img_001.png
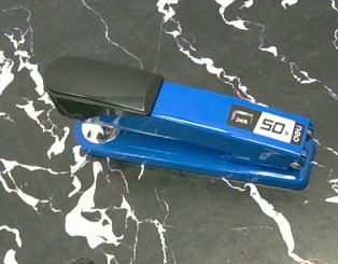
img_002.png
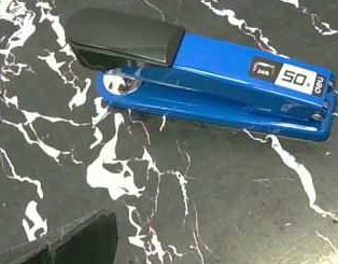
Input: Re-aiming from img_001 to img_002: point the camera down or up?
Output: down
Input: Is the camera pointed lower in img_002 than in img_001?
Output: yes
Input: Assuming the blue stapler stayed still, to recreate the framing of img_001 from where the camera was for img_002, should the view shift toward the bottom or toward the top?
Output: toward the top
